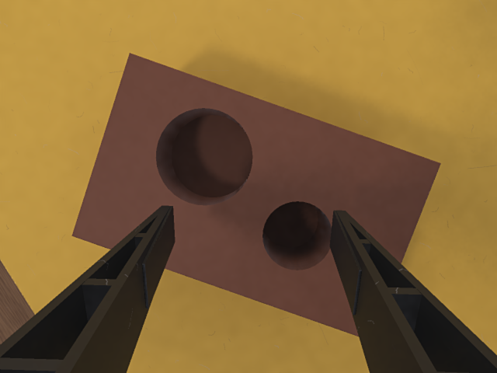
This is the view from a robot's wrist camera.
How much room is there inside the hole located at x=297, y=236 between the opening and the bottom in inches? 1.7
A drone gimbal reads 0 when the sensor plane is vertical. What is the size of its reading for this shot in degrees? 85
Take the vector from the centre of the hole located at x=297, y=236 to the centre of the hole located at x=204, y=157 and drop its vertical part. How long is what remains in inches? 2.2
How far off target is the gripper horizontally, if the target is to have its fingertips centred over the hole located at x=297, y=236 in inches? 0.9
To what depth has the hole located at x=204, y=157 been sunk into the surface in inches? 1.3
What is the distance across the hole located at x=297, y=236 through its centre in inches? 1.3
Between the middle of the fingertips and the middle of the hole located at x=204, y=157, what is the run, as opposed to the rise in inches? 1.4
